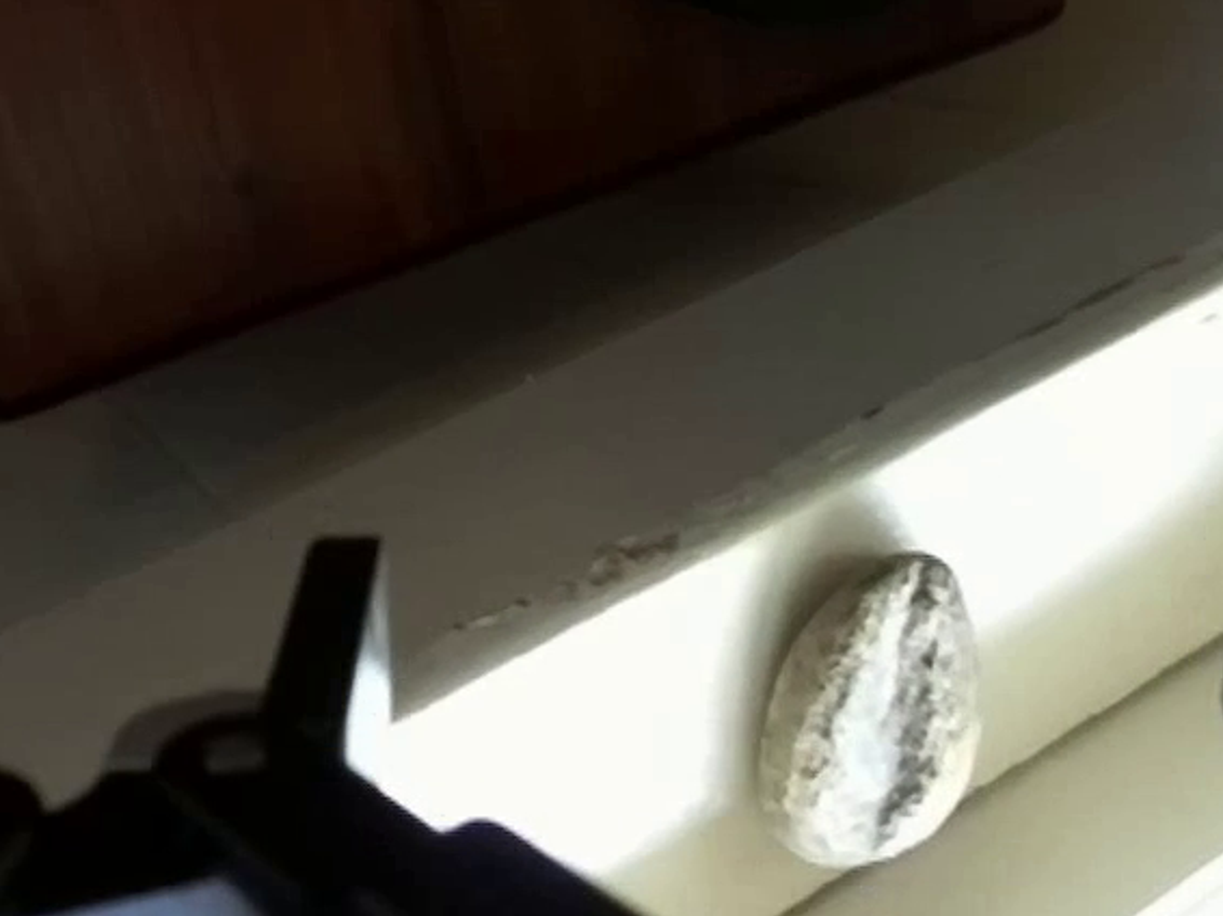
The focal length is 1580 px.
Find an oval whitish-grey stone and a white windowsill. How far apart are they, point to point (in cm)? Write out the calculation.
Oval whitish-grey stone: at (871, 711), depth ~ 27.2 cm
White windowsill: at (621, 731), depth ~ 28.1 cm
Offset across the image ~ 4.3 cm
Depth offset = 28.1 - 27.2 = 0.9 cm
Straight-line distance = sqrt(offset across the image**2 + depth offset**2) = sqrt(4.3**2 + 0.9**2) = 4.4 cm
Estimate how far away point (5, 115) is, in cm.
38.9
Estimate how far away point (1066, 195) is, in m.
0.432
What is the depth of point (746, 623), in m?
0.287
